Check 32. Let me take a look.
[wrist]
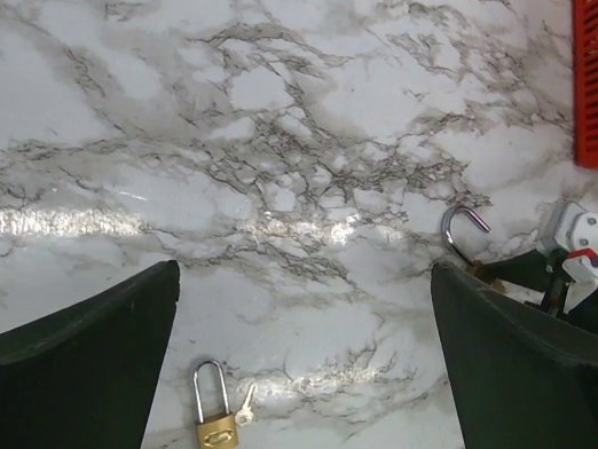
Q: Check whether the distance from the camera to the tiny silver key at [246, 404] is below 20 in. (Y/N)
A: Y.
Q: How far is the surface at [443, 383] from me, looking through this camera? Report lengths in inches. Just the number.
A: 18.3
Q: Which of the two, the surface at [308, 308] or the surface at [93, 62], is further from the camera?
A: surface at [308, 308]
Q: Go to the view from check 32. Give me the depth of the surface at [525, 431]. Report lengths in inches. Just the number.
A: 3.1
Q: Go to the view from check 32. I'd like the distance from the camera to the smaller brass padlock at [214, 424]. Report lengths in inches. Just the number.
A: 14.0
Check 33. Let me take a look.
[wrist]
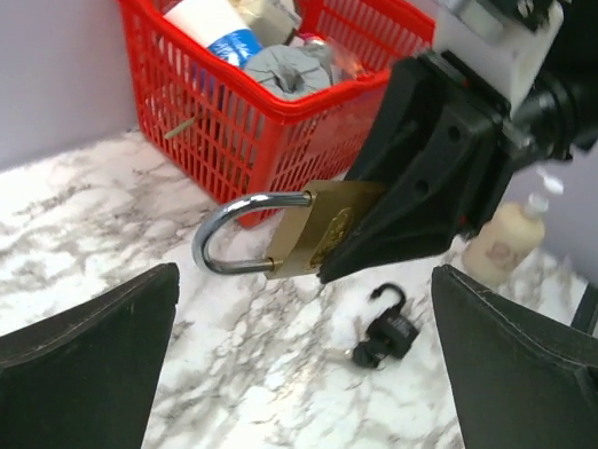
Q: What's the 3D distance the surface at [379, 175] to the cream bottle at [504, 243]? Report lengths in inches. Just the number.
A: 18.2
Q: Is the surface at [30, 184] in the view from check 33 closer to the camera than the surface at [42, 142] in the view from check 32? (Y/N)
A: N.
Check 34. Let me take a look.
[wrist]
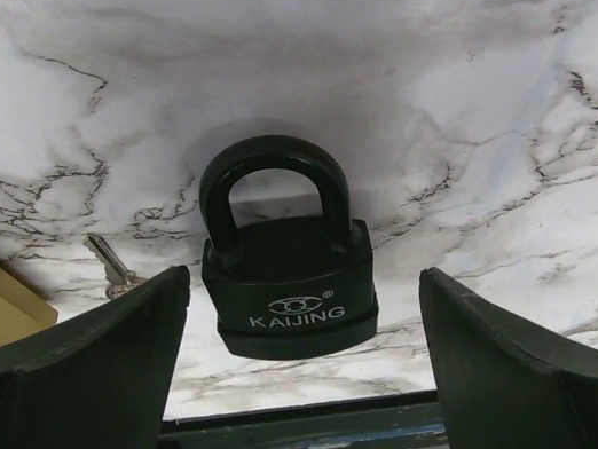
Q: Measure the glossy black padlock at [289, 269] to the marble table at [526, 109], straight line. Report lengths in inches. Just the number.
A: 3.2
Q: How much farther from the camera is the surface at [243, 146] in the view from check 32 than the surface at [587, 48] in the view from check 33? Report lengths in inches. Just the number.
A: 6.5
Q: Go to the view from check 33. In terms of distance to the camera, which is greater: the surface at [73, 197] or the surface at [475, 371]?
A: surface at [73, 197]
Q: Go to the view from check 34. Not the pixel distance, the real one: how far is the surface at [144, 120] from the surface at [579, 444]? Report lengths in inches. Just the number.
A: 4.3
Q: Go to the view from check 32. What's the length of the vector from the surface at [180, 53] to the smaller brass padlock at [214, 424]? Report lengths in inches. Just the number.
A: 11.8
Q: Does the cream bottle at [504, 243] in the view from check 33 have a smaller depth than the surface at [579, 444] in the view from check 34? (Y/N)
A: N.
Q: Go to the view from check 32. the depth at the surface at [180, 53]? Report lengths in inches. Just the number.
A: 14.5
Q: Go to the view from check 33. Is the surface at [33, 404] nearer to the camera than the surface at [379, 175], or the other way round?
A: surface at [33, 404]
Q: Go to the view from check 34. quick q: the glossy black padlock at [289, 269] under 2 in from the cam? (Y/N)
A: N.
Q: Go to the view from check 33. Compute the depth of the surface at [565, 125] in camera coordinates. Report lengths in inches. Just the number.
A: 9.3
